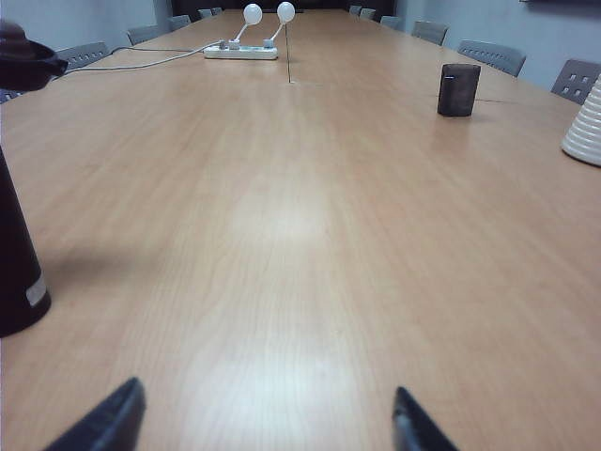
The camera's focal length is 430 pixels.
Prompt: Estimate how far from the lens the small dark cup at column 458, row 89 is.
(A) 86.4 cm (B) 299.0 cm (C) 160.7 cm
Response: A

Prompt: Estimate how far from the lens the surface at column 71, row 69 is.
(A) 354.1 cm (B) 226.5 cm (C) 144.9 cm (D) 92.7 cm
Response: C

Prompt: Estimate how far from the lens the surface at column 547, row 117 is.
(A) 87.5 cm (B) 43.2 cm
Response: A

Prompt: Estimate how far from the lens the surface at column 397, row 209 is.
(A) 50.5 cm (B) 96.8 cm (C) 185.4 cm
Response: A

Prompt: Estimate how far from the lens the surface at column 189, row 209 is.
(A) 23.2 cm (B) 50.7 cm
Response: B

